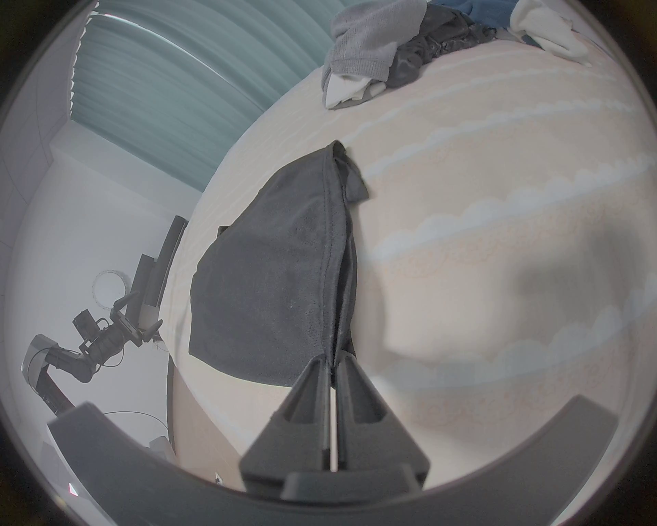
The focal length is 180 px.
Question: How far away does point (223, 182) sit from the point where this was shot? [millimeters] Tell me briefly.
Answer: 608 millimeters or so.

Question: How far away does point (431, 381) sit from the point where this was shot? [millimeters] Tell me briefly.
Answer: 68 millimeters or so.

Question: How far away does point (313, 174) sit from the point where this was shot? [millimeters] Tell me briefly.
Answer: 157 millimeters or so.

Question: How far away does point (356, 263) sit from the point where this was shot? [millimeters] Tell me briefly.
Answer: 113 millimeters or so.

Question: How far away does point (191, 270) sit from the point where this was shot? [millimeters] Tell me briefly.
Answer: 441 millimeters or so.

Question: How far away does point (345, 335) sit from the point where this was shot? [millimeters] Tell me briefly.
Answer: 95 millimeters or so.

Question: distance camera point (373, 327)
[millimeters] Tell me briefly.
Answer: 96 millimeters.

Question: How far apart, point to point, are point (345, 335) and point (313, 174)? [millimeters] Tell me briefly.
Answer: Around 140 millimeters, point to point.

